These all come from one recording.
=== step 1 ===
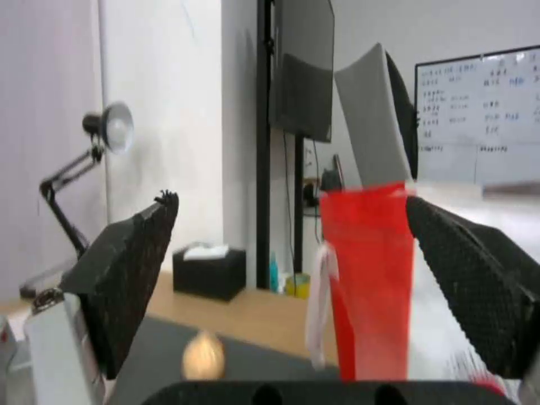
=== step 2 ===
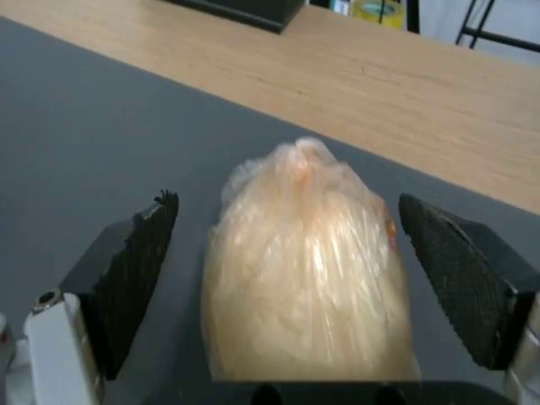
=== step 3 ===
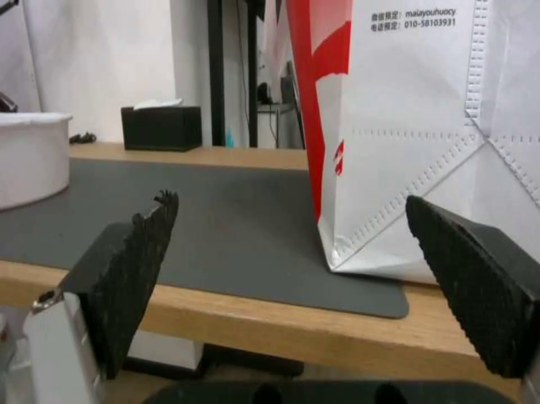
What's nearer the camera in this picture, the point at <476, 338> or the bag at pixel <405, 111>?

the point at <476, 338>

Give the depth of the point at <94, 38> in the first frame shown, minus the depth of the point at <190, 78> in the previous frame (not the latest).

796 mm

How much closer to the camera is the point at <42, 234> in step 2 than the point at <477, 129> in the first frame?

2154 mm

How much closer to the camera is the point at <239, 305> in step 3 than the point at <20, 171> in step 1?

876 mm

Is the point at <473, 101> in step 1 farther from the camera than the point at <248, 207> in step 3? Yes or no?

yes

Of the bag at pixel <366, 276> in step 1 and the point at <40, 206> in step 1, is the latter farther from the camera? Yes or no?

yes

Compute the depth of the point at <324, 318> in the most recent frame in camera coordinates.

231 mm

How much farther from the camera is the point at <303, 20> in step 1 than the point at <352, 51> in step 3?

826 mm

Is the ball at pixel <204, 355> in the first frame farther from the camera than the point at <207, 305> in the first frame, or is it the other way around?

the point at <207, 305> in the first frame

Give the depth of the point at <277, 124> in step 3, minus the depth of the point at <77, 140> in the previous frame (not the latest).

1870 mm

